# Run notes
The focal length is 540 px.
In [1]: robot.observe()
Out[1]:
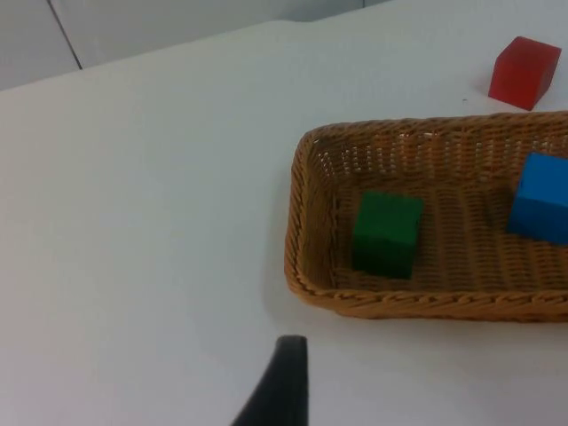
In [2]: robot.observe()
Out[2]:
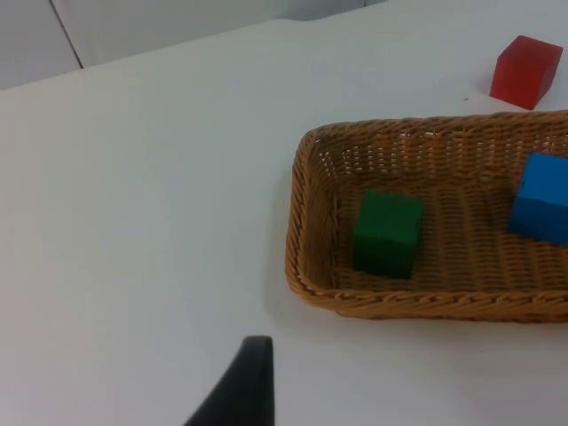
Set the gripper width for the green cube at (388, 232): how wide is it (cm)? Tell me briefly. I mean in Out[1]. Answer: roughly 5.0 cm
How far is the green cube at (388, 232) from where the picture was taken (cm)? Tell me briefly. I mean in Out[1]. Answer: 42.0 cm.
